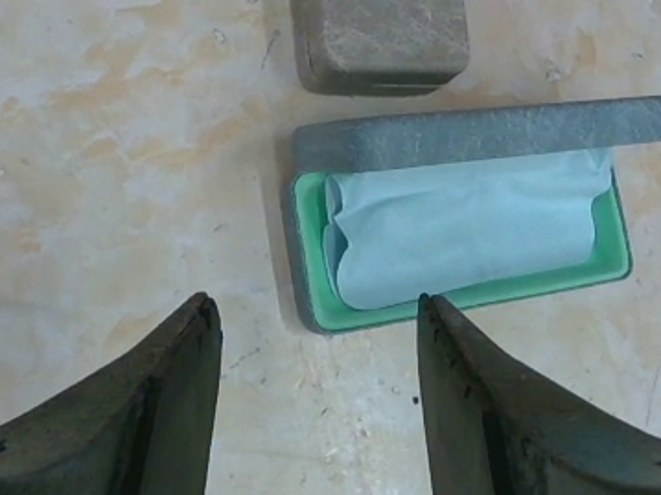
Fingertips to the paler grey-tan oblong case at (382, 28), what's the distance? No need to be exact.
Answer:
approx. 17 cm
Compared with the jaws, is the light blue wiping cloth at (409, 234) on the left or the right?
Answer:
right
How far forward is the light blue wiping cloth, measured from the fingertips along where the gripper points? No need to be exact.
Answer:
approx. 11 cm
